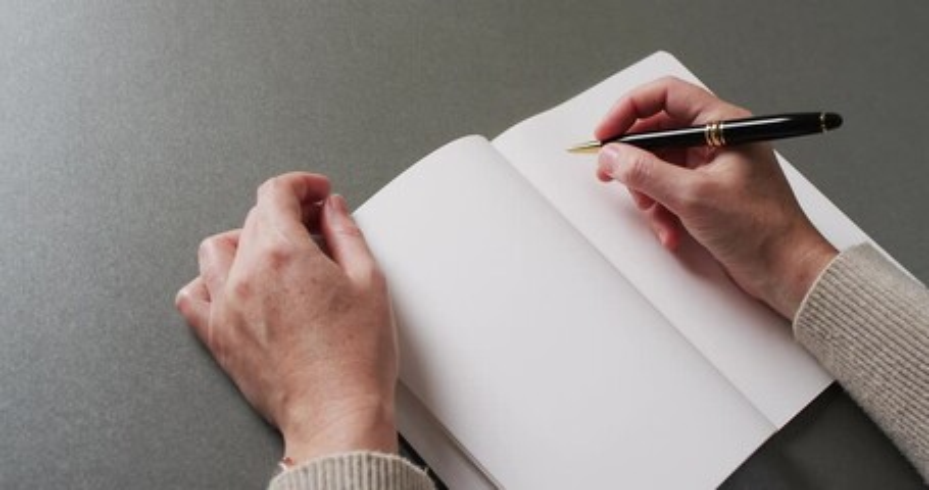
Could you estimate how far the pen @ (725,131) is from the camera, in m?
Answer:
Estimated at 0.56 metres.
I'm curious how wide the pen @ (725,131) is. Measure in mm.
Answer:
I'd estimate 12 millimetres.
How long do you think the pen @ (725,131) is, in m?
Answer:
Best guess, 0.13 metres.
